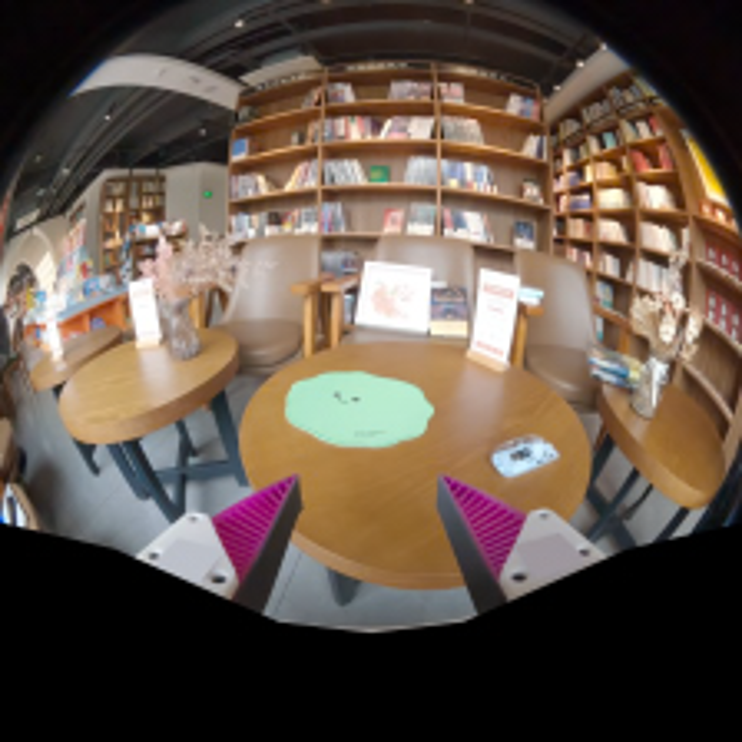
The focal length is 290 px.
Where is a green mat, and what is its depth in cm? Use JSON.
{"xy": [359, 409], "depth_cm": 48.0}
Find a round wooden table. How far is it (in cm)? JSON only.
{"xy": [399, 498], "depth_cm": 31.5}
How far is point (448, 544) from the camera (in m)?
0.253
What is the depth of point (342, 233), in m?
2.045
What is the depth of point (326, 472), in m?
0.350
